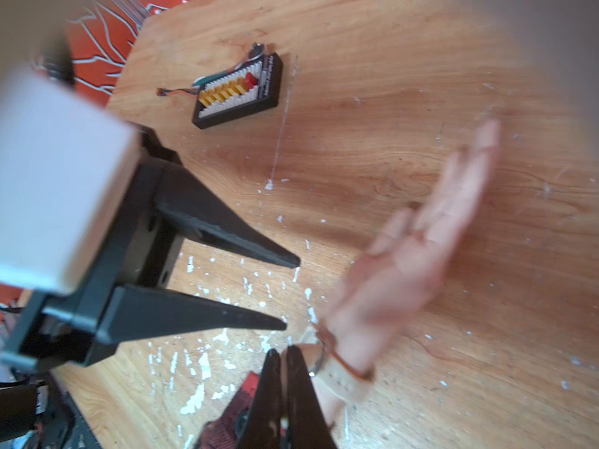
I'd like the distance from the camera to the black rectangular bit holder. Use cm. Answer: 34.4 cm
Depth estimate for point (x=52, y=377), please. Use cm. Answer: 38.4 cm
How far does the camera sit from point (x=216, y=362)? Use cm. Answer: 26.3 cm
